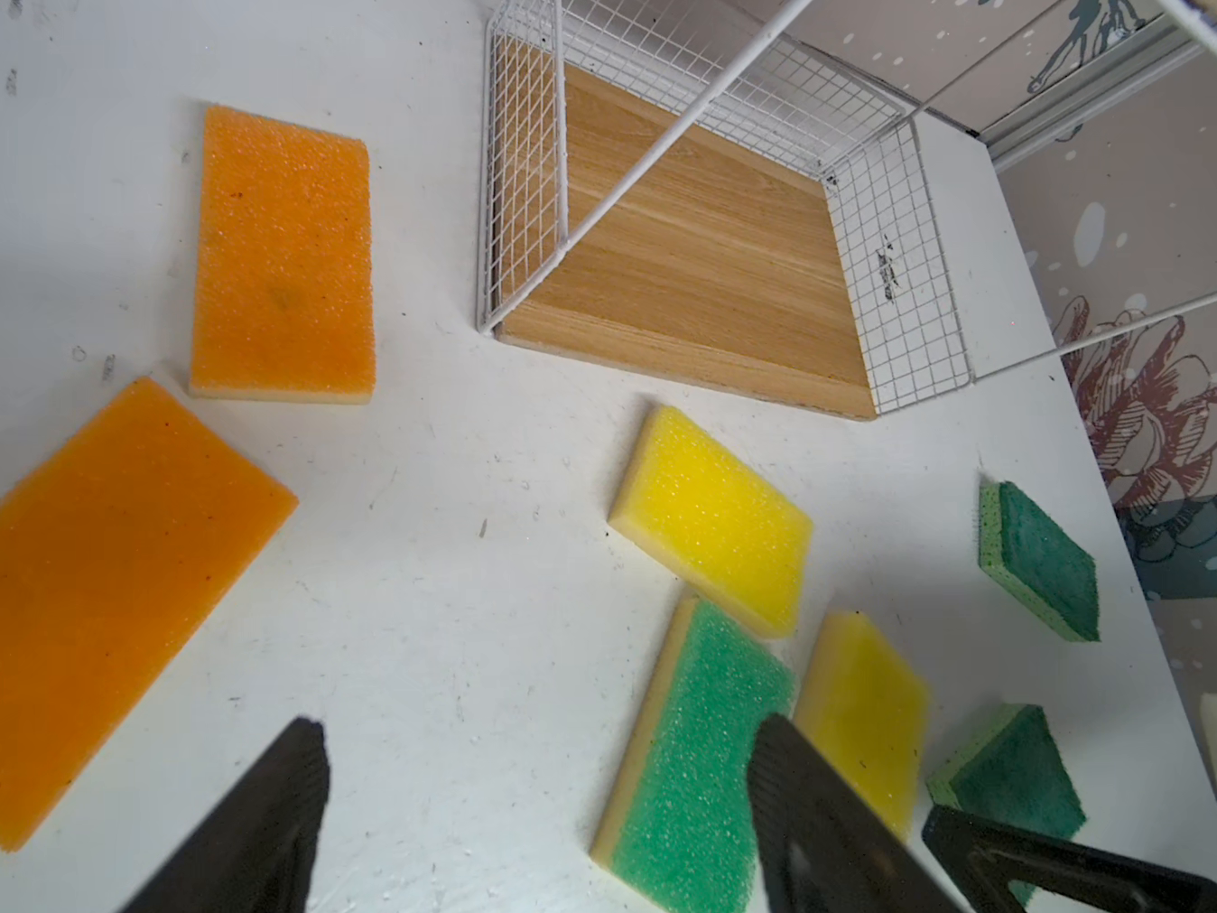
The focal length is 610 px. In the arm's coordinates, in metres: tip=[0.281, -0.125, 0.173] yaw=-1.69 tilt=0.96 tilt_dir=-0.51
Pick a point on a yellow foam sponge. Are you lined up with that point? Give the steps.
Yellow foam sponge: pixel (703, 515)
Where the gripper would land if lowered straight down: (318, 702)
Error right in the image ≈ 0.181 m
Error up in the image ≈ 0.078 m
Image right, in the arm's axes = (cos(yaw), sin(yaw)) = (cos(-1.69), sin(-1.69)) = (-0.119, -0.993)
Image up, in the arm's axes = (-sin(yaw), cos(yaw)) = (0.993, -0.119)
Move = error right × image right + error up × image up = 0.181 × (-0.119, -0.993) + 0.078 × (0.993, -0.119) = (0.056, -0.189) m
Goal = tip + move = (0.281, -0.125) + (0.056, -0.189) = (0.337, -0.314) m
Length of the move = √(0.056² + (-0.189)²) = 0.197 m
Lined up (within 0.02 m)? 0.197 ≥ 0.02, so no
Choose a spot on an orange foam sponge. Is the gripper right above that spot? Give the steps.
Orange foam sponge: pixel (282, 278)
Where the gripper would land if lowered straight down: (318, 702)
Error right in the image ≈ -0.037 m
Error up in the image ≈ 0.149 m
Image right, in the arm's axes = (cos(yaw), sin(yaw)) = (cos(-1.69), sin(-1.69)) = (-0.119, -0.993)
Image up, in the arm's axes = (-sin(yaw), cos(yaw)) = (0.993, -0.119)
Move = error right × image right + error up × image up = -0.037 × (-0.119, -0.993) + 0.149 × (0.993, -0.119) = (0.152, 0.019) m
Goal = tip + move = (0.281, -0.125) + (0.152, 0.019) = (0.433, -0.106) m
Length of the move = √(0.152² + 0.019²) = 0.153 m
Lined up (within 0.02 m)? 0.153 ≥ 0.02, so no
